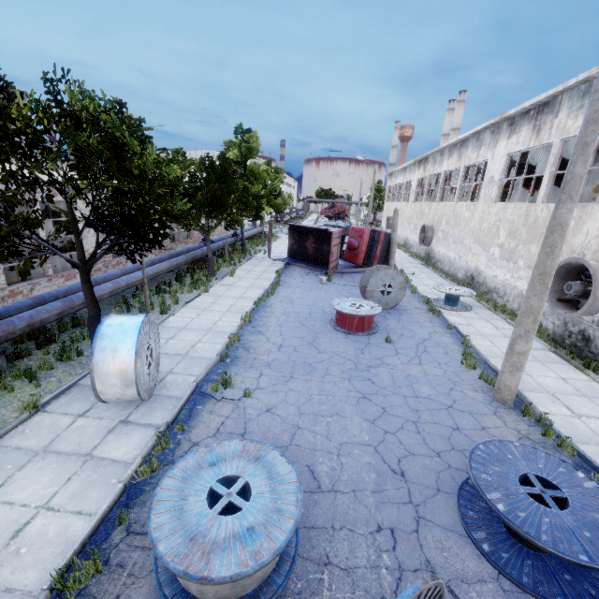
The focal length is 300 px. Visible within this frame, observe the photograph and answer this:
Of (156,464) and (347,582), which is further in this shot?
(156,464)

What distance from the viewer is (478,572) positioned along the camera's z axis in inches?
169

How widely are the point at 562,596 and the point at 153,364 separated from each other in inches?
334

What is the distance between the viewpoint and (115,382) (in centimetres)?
636

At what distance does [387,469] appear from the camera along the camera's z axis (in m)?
5.88

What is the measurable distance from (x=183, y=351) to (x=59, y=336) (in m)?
4.10

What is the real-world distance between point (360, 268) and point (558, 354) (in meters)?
14.5

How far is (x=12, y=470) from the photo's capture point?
17.6 feet

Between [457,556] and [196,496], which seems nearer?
[196,496]

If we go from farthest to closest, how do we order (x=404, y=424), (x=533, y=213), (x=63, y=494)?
(x=533, y=213) > (x=404, y=424) > (x=63, y=494)

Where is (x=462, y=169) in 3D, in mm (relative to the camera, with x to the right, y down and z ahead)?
(12116, -9617, 22219)

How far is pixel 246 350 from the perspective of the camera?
1008cm

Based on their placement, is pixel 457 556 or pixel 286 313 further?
pixel 286 313

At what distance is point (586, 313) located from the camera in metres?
10.4

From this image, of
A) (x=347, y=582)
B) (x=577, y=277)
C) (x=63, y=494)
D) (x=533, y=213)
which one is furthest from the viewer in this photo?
(x=533, y=213)

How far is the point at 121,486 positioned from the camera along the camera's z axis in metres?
5.06

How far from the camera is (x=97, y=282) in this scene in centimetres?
1254

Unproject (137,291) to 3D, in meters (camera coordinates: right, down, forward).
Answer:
(-8.26, -0.40, 15.24)

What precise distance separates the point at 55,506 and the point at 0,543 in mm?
659

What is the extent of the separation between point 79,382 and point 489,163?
22.9 m

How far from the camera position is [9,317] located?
842 centimetres

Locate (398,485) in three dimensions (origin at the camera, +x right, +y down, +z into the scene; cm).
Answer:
(183, 345, 556)

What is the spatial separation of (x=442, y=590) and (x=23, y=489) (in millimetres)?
6426
